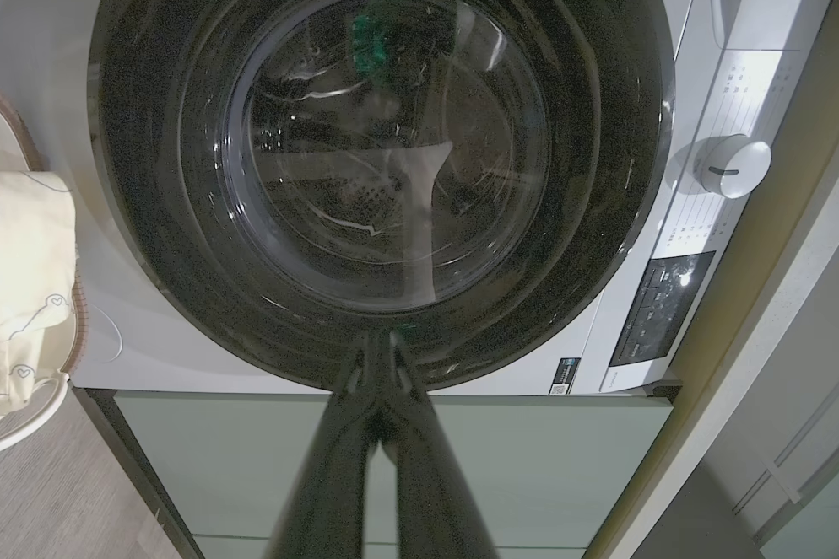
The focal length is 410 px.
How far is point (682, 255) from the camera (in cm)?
41.3
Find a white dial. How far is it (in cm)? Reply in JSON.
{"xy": [736, 163], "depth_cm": 33.5}
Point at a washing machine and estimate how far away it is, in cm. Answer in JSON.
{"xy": [451, 166], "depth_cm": 40.7}
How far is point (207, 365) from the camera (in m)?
0.565
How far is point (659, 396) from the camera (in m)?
0.530
